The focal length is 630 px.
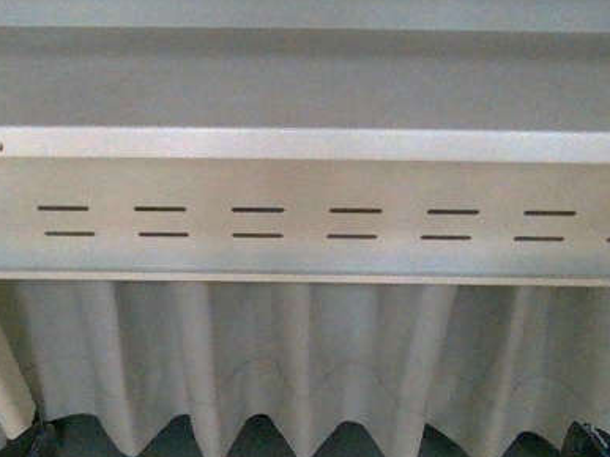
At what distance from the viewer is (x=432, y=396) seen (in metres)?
0.779

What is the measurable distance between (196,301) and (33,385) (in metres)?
0.241

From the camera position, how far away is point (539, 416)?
2.539ft

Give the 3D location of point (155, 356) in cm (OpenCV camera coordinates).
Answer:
(-17.8, 15.3, 72.7)

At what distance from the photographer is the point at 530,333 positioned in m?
0.745

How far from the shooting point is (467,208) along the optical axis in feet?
1.821

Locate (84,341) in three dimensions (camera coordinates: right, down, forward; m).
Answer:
(-0.257, 0.130, 0.704)

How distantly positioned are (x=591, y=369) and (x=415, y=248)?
11.38 inches

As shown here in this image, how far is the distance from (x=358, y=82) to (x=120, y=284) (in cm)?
35.8

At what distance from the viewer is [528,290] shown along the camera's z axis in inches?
27.14

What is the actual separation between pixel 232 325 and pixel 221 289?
4.9 cm

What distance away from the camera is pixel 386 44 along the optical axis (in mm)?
538

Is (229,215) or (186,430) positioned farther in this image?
(186,430)

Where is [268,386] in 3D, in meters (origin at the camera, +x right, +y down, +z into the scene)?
(-0.044, 0.192, 0.747)

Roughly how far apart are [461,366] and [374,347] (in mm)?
112

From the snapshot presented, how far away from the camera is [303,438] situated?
748 mm

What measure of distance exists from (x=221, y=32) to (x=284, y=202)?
0.158m

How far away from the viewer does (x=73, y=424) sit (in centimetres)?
75.3

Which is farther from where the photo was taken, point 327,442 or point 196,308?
point 327,442

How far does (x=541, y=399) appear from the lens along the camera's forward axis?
0.770 metres

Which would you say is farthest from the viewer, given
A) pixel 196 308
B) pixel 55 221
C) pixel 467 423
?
pixel 467 423

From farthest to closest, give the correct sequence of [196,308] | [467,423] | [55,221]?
1. [467,423]
2. [196,308]
3. [55,221]
